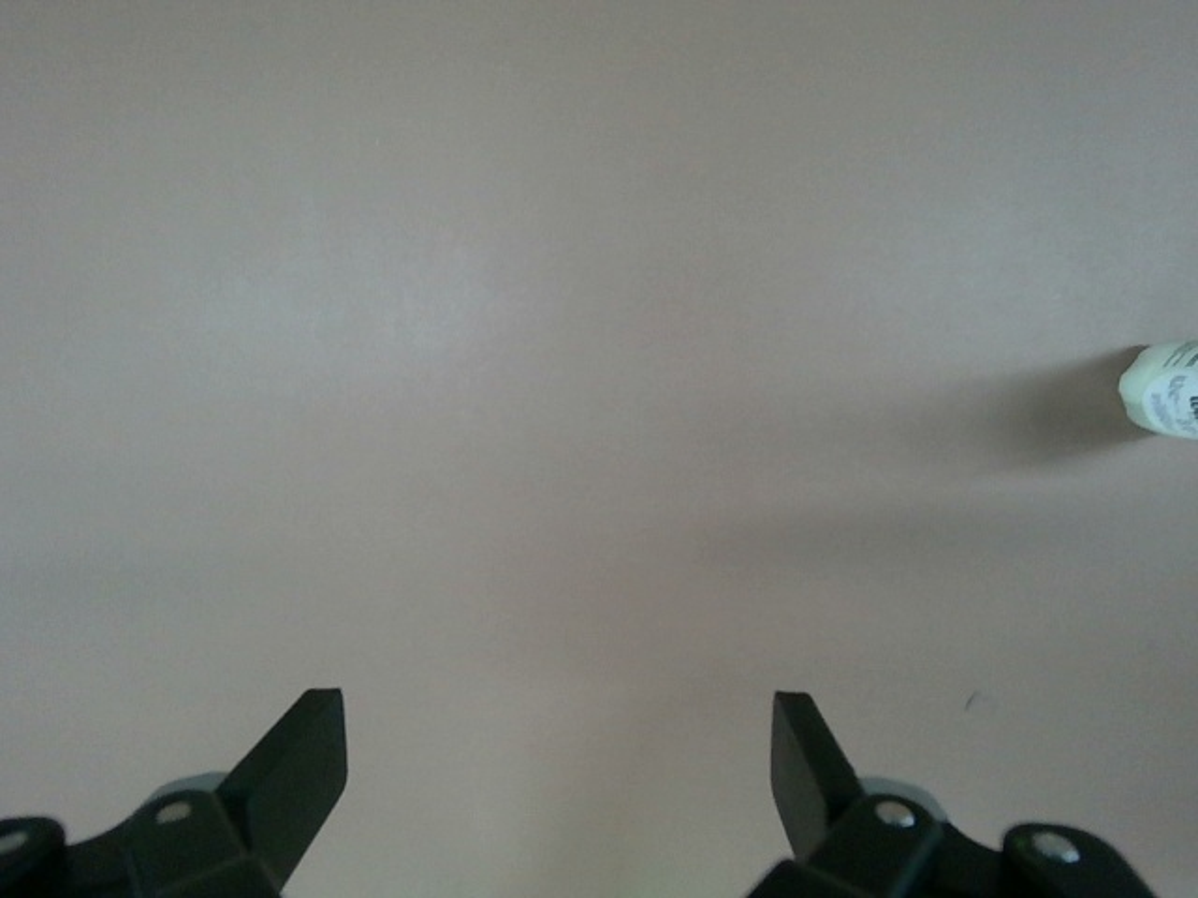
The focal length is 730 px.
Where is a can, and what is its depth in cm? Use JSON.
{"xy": [1161, 391], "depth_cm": 52.7}
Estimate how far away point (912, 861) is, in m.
0.097
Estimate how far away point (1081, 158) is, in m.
0.561
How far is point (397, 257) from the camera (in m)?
0.584
